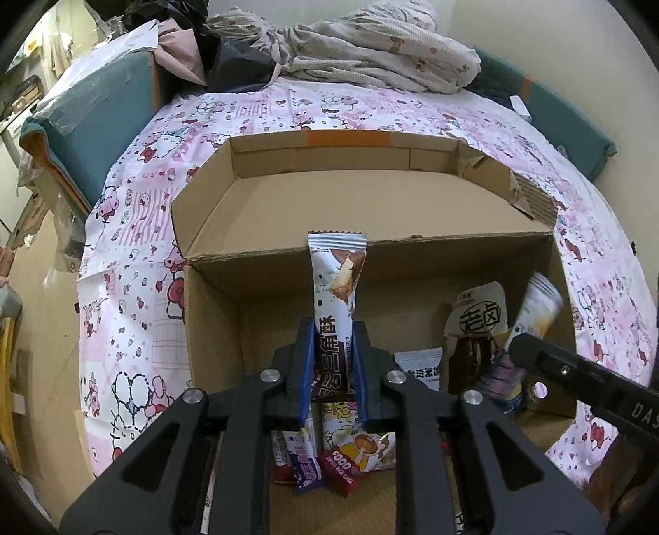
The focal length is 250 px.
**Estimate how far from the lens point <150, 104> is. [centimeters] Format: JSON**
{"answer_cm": 44.3}

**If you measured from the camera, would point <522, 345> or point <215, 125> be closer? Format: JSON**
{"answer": "point <522, 345>"}

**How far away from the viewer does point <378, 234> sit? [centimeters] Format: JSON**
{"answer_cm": 13.6}

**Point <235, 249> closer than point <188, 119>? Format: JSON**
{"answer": true}

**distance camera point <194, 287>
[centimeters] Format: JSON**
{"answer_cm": 11.9}

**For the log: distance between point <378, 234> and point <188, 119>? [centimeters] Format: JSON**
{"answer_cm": 57.8}

